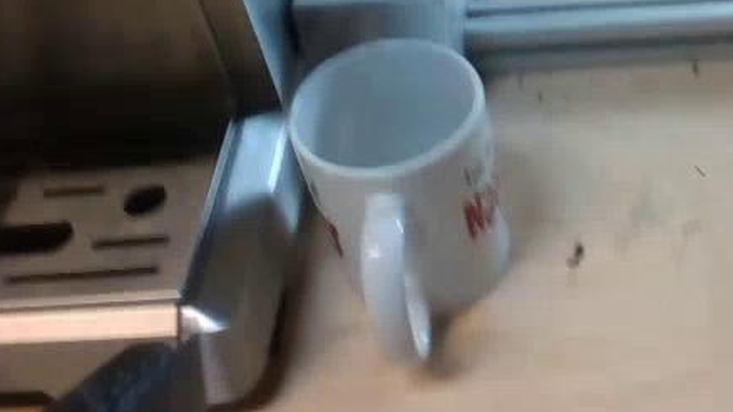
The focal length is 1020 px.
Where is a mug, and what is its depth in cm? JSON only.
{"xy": [399, 173], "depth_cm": 39.3}
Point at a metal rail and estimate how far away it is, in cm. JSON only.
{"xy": [683, 14], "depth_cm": 54.1}
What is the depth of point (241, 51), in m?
0.469
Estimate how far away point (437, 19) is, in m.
0.502
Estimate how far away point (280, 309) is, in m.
0.471
